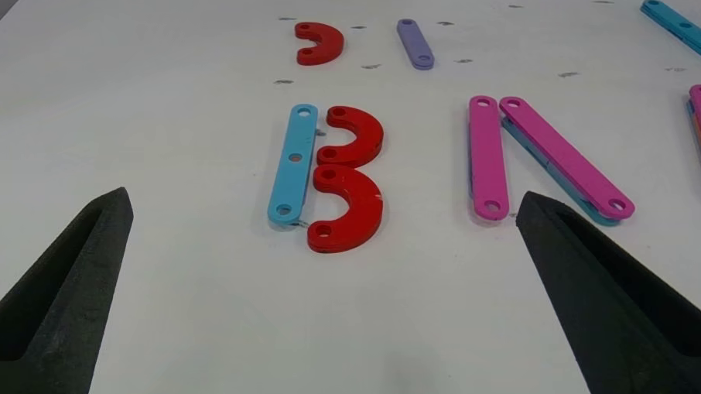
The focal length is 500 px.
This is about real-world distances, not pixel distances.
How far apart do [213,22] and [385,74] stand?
0.656ft

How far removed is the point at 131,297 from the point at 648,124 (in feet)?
1.238

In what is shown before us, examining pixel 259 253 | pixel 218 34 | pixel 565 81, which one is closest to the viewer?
pixel 259 253

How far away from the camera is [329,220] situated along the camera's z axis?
0.299 meters

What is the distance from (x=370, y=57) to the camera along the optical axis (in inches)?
18.14

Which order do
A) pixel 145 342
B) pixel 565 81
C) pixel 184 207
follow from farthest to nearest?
pixel 565 81 → pixel 184 207 → pixel 145 342

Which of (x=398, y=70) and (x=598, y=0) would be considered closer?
(x=398, y=70)

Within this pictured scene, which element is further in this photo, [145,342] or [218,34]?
[218,34]

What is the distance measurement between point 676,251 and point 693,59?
0.246m

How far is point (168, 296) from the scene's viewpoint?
26.2cm

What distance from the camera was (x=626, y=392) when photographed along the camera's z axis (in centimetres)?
8.7

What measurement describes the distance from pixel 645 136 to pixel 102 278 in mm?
391

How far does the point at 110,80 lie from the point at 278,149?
0.616 ft

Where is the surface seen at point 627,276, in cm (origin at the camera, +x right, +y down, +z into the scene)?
(4.9, 1.4, 9.5)

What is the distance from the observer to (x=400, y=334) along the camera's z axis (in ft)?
0.833

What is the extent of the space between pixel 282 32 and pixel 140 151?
210mm

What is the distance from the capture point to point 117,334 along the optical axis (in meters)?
0.243

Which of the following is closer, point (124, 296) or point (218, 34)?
point (124, 296)

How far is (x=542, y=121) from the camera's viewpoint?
1.228 feet

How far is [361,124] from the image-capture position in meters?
0.371

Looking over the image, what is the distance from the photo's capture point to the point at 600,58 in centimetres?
46.7

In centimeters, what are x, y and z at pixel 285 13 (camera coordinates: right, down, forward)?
(-7.0, -19.2, 52.9)

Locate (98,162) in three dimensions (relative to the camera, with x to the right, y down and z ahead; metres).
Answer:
(-0.182, -0.025, 0.341)
